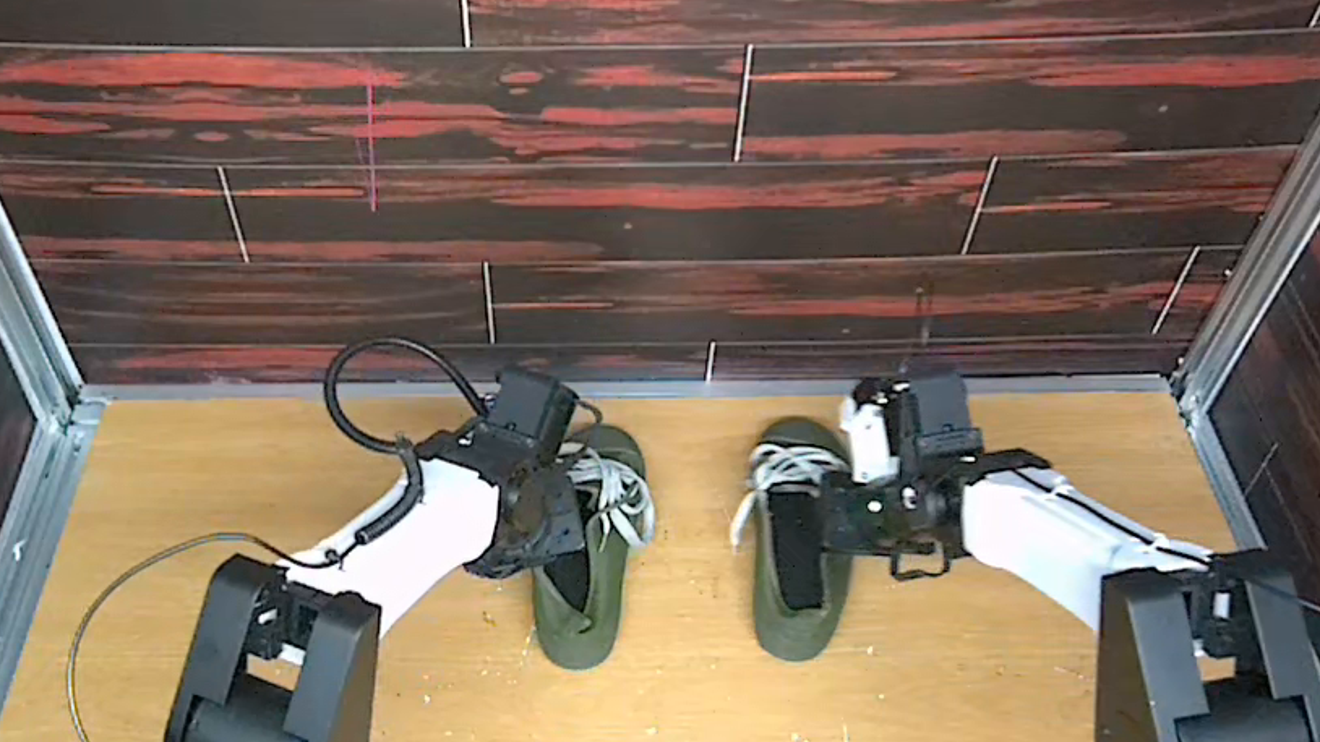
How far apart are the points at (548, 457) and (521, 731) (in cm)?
25.3
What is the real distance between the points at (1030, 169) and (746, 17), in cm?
30.7
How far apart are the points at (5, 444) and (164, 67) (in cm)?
43.0
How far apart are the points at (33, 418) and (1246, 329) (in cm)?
123.7
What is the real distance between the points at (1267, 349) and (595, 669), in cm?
72.9
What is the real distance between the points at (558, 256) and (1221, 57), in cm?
57.5
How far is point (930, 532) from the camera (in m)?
0.82
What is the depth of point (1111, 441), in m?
1.19
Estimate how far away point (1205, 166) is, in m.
1.05
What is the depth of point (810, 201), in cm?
106.6
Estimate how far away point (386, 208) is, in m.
1.07
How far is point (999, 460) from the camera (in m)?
0.81
